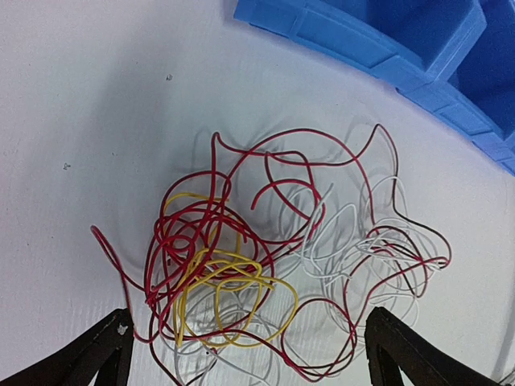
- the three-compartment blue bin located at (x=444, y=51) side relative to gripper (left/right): Right.
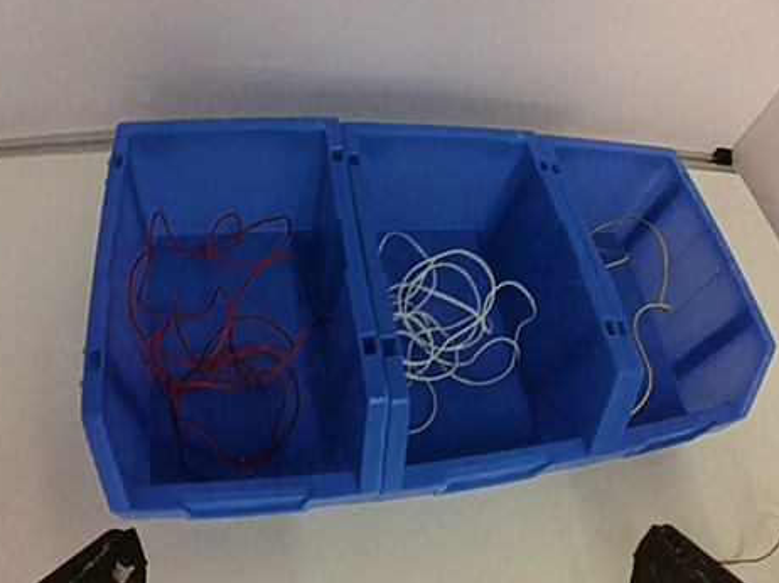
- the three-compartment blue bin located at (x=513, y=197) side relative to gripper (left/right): Right.
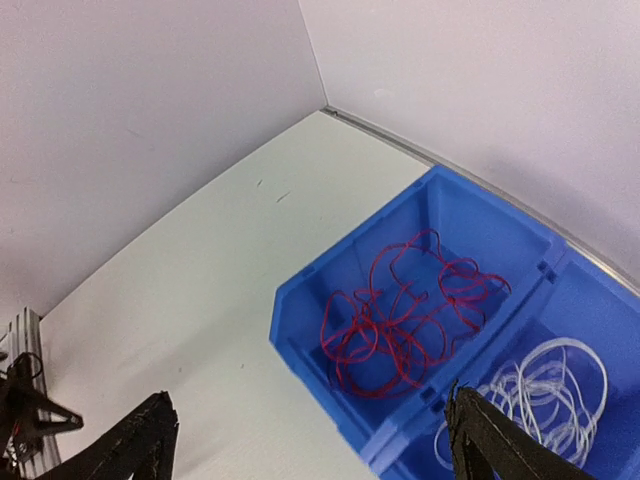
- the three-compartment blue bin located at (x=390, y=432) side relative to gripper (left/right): Right.
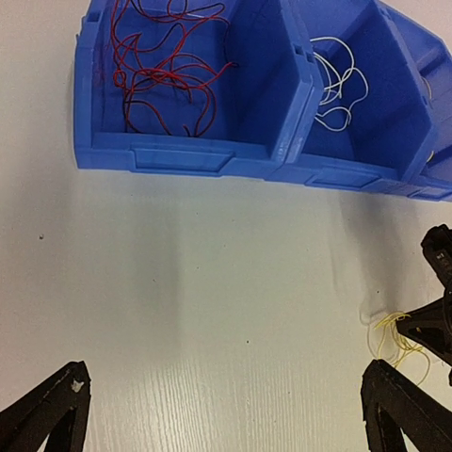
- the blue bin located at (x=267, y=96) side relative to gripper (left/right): Right.
